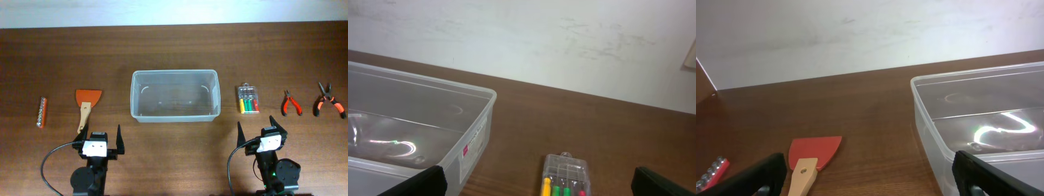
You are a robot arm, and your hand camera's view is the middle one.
Query: Where do I need to move, side to side and up and down, to be pointing at the case near (565, 178)? (Unit: meters)
Result: 0.042m to the right, then 0.161m down
Query: How far in front of the end effector tip, along its axis, is the case near (565, 178)? (Unit: meters)
Result: 0.158m
